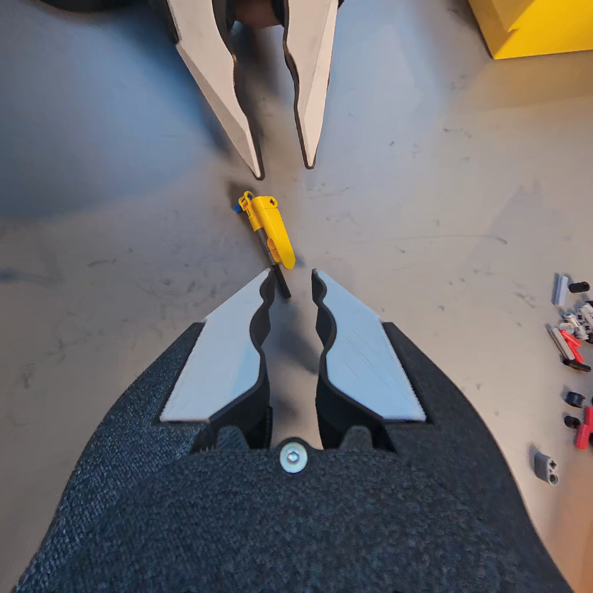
Who is nearer to the camera, pixel <12, 124> or pixel <246, 317>?
A. pixel <246, 317>
B. pixel <12, 124>

A

what depth is the black axle near <282, 283> at
A. 6.2 inches
B. 2.9 inches

A

Can you tell how far pixel <294, 60> is from the camera?
A. 4.5 inches
B. 9.1 inches

A

Along the viewing direction, how far away is pixel <350, 46>?
A. 33.0 inches
B. 3.9 inches
C. 16.2 inches
D. 7.9 inches

D

